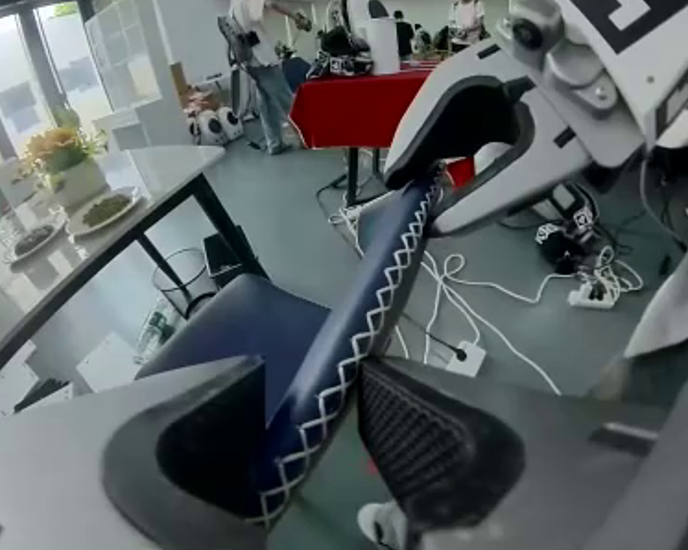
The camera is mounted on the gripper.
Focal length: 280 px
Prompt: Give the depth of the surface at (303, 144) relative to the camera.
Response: 2.45 meters.

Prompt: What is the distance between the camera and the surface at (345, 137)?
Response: 1.15 meters.

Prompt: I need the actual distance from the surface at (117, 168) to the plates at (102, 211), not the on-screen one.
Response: 0.31 meters.

